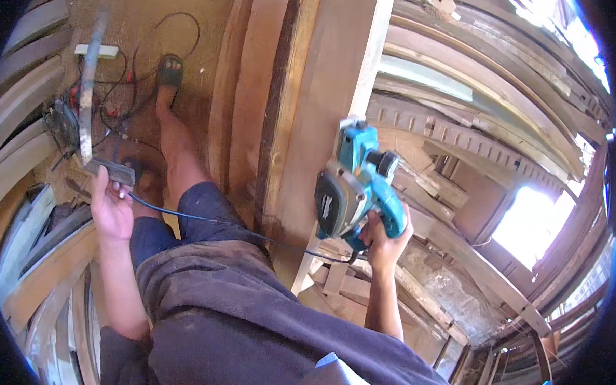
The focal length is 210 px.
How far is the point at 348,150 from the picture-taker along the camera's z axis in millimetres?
315

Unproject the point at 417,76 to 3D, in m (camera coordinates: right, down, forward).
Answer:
(0.540, -0.553, 0.808)

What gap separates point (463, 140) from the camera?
82.9 centimetres

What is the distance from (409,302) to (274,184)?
6.236 feet

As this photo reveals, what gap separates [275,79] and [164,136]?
0.443m

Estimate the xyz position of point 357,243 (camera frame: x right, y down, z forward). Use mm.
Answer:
(105, 106, 426)

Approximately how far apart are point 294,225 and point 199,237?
0.223m

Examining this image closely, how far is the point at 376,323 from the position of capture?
391 mm

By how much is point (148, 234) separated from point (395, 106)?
3.544 ft

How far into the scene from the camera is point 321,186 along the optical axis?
34.4 cm

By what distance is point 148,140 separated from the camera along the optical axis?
72.1 cm

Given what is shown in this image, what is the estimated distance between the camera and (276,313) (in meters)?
0.247

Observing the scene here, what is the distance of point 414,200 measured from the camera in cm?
125.4

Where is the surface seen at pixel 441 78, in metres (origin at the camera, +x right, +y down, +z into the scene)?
(0.670, -0.548, 0.770)

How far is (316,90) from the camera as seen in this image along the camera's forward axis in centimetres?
34.3

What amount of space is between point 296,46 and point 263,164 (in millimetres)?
262

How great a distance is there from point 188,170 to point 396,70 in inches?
38.49

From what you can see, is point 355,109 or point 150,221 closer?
point 355,109

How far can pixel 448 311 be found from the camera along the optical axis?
147.9 centimetres
